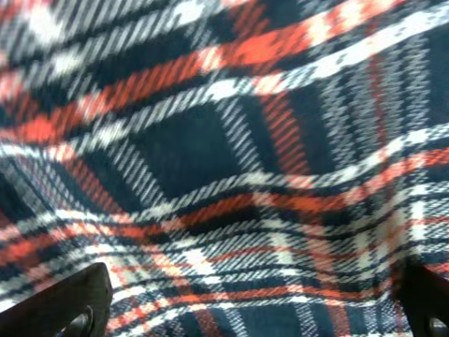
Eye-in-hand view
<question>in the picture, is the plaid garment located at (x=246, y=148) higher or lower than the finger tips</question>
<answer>Higher</answer>
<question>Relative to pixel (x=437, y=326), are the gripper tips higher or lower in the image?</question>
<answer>Higher</answer>
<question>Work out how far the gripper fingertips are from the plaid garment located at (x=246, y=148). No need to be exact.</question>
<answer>Around 0.05 m</answer>
